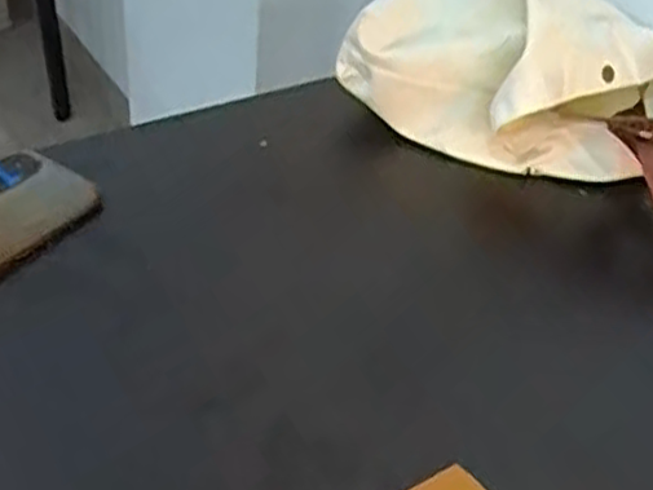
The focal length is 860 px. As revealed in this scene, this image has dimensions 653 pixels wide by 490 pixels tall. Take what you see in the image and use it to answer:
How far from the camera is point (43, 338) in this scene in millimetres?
472

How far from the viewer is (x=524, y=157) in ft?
2.000

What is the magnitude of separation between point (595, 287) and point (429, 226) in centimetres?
12.6

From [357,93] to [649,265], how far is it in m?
0.242

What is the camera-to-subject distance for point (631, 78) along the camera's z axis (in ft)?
2.054

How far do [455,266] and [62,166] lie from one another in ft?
0.924

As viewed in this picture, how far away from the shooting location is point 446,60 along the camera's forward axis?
2.026ft

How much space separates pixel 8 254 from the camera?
513mm

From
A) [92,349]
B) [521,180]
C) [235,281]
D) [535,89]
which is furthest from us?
[521,180]

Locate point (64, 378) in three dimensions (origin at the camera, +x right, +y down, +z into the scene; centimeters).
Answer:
(-13.7, 7.0, 44.9)

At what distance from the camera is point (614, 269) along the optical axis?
0.612 metres

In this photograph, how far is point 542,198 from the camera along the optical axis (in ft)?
2.066

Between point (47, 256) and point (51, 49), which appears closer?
point (47, 256)

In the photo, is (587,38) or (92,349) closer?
(92,349)

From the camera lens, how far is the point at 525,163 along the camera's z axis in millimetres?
613

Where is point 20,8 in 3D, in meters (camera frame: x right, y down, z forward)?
(-0.805, -0.621, 2.290)

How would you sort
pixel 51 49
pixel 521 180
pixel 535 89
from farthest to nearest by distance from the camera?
pixel 51 49 > pixel 521 180 > pixel 535 89

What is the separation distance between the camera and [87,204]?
543 millimetres

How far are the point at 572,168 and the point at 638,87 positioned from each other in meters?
0.082

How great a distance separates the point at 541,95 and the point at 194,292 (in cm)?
26.6

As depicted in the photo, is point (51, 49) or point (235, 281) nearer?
point (235, 281)

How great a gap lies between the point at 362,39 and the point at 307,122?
0.074m

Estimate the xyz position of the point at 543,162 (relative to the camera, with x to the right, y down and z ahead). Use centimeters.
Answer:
(15.5, -5.9, 61.3)
